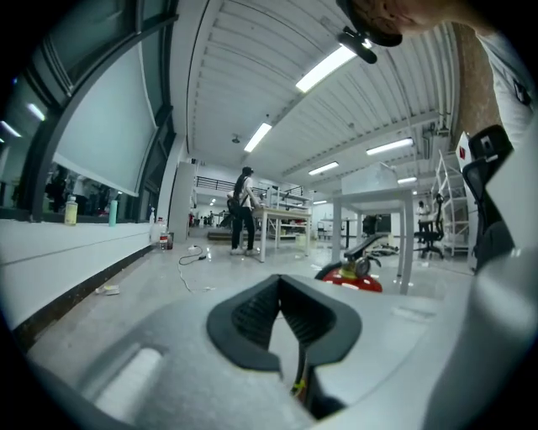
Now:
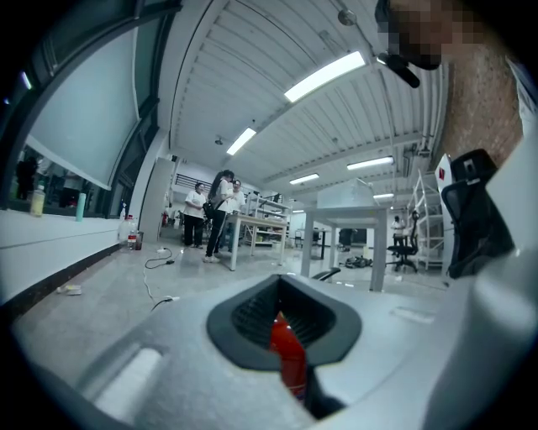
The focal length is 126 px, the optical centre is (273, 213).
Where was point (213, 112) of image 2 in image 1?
[227, 112]
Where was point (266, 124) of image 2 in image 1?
[281, 117]
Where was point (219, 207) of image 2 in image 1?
[244, 204]
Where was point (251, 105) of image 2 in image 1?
[263, 100]
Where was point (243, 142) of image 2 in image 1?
[259, 138]
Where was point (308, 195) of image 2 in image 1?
[328, 184]
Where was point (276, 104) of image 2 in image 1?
[288, 96]
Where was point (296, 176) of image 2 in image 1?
[315, 166]
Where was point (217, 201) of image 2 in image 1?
[242, 197]
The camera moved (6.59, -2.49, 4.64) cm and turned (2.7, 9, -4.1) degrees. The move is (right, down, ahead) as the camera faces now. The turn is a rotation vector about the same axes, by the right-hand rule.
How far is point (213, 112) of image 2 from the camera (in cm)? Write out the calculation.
Same point in image 1: (227, 112)
Lens distortion: too large to triangulate
Depth by eye: about 200.7 cm
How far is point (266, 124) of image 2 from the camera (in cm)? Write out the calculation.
Same point in image 1: (281, 117)
Lens distortion: too large to triangulate
Depth by eye: about 224.5 cm
